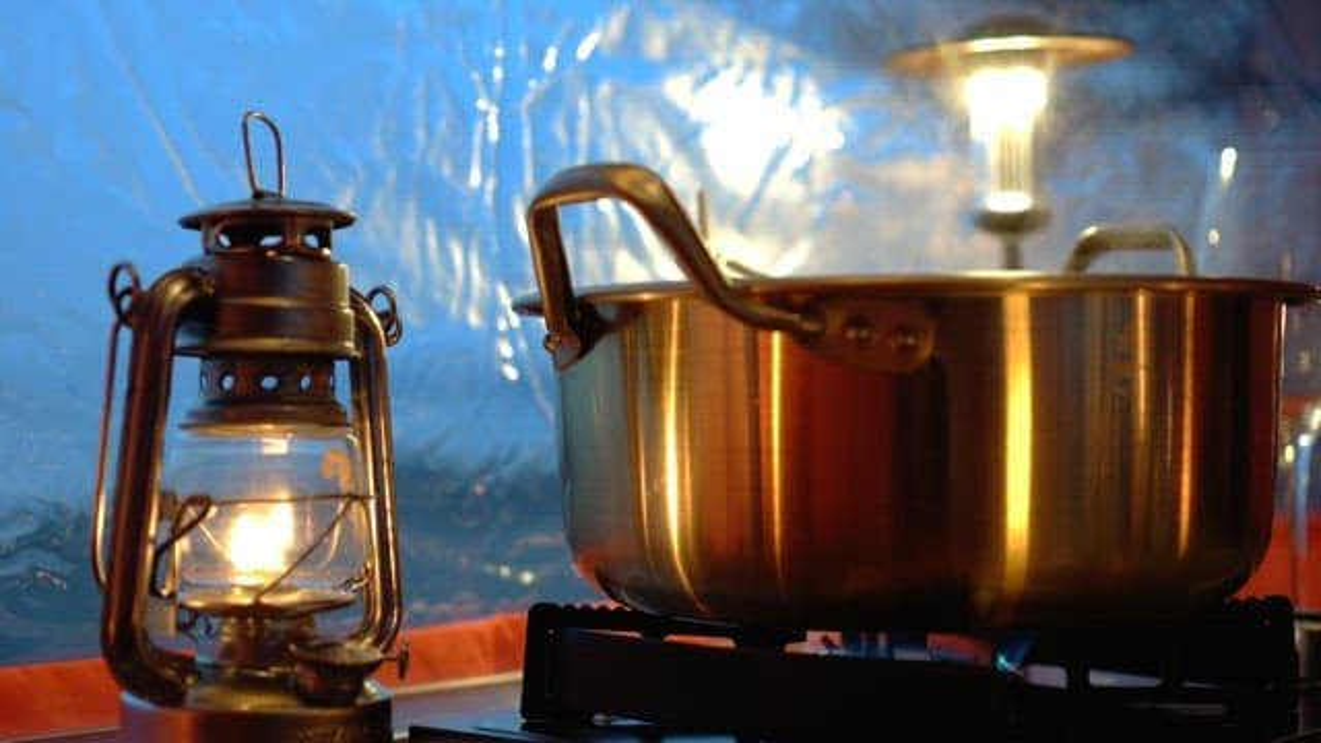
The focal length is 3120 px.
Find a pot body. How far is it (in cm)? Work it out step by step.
Location: (911, 436)
Opposite edges: (558, 417), (1270, 455)
Size in the image = sqrt((1270 - 558)**2 + (455 - 417)**2) = 713 px
Actual size ~ 24.9 cm
Distance = focal length * actual size / size in the image = 3120 * 24.9 / 713 = 109.0 cm
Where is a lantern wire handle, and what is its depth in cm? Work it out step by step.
Location: (124, 308)
Opposite edges: (100, 585), (124, 263)
Size in the image = sqrt((124 - 100)**2 + (585 - 263)**2) = 323 px
Actual size ~ 11.9 cm
Distance = focal length * actual size / size in the image = 3120 * 11.9 / 323 = 114.9 cm
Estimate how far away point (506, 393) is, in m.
1.536
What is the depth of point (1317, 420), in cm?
169.2
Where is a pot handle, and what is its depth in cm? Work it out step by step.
Location: (667, 228)
Opposite edges: (529, 225), (822, 325)
Size in the image = sqrt((822 - 529)**2 + (325 - 225)**2) = 310 px
Actual size ~ 10.6 cm
Distance = focal length * actual size / size in the image = 3120 * 10.6 / 310 = 106.7 cm
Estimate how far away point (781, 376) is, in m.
1.081
